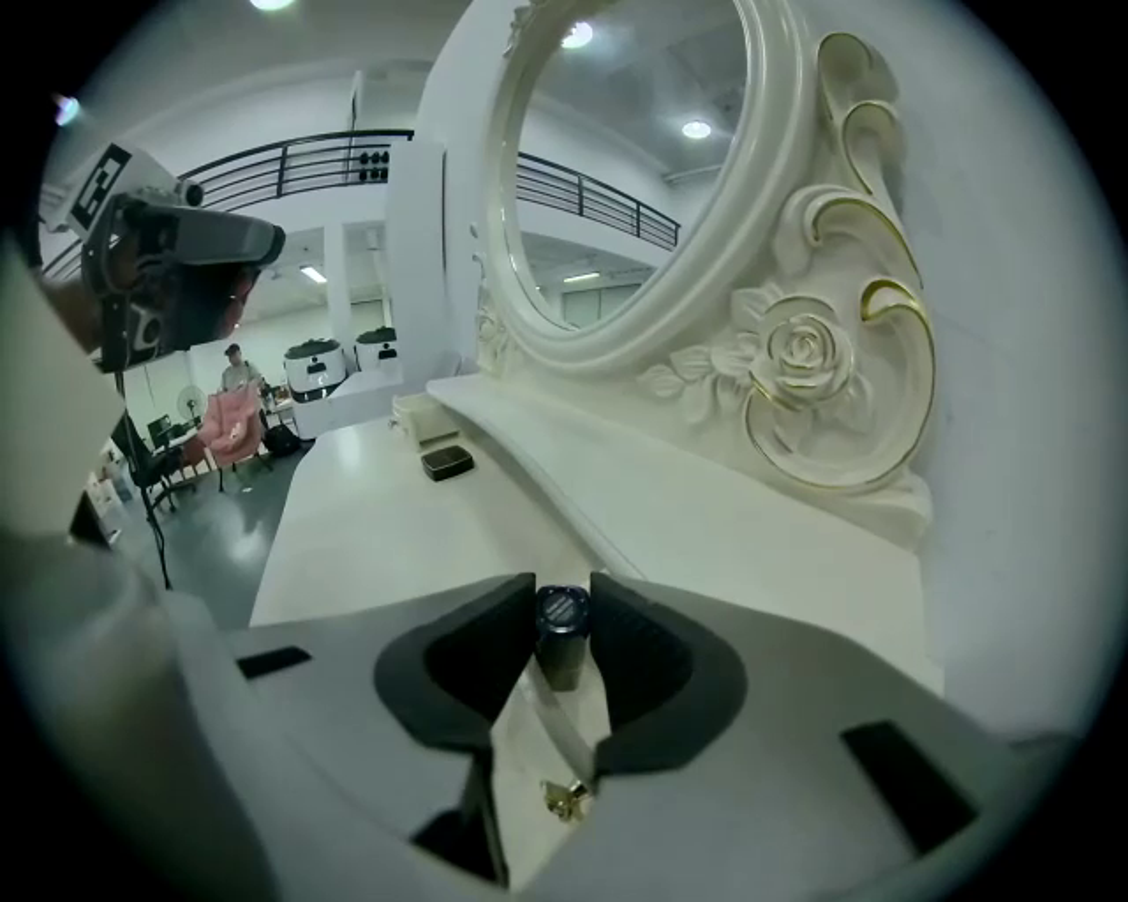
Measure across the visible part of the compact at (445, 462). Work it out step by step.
Physical size ~ 7.1 cm
Opposite edges: (423, 470), (470, 454)
Size in the image = sqrt((470 - 423)**2 + (470 - 454)**2) = 50 px
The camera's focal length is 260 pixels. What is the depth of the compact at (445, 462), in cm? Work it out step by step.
Depth = focal length * physical size / size in the image = 260 * 7.1 / 50 = 36.9 cm
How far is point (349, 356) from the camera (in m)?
2.210
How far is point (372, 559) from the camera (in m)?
0.223
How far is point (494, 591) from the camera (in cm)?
8.9
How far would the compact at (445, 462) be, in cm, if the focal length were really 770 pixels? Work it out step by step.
Depth = focal length * physical size / size in the image = 770 * 7.1 / 50 = 109.3 cm
